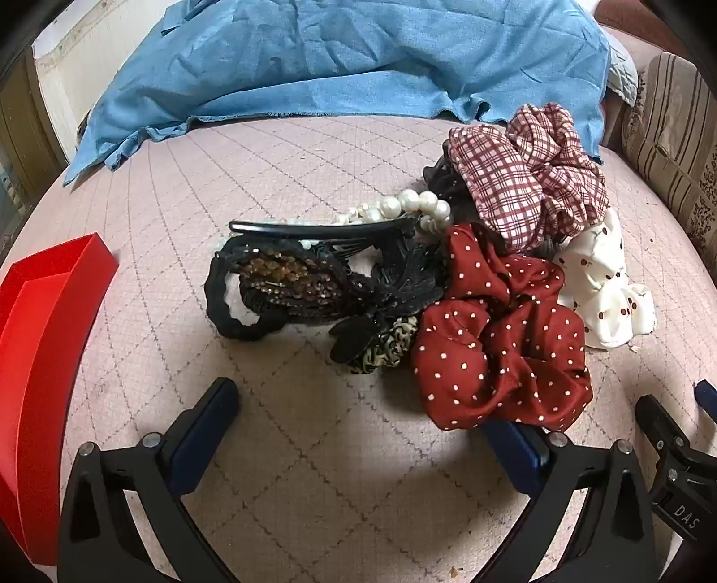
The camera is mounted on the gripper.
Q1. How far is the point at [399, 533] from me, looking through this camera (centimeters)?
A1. 7.5 cm

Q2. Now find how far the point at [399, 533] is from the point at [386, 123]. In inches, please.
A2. 13.0 in

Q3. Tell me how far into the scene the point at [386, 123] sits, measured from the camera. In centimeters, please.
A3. 25.2 cm

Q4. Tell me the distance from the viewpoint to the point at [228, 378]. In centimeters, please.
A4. 11.2 cm

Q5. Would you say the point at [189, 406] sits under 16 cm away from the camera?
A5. yep

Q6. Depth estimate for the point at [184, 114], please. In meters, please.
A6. 0.308 m

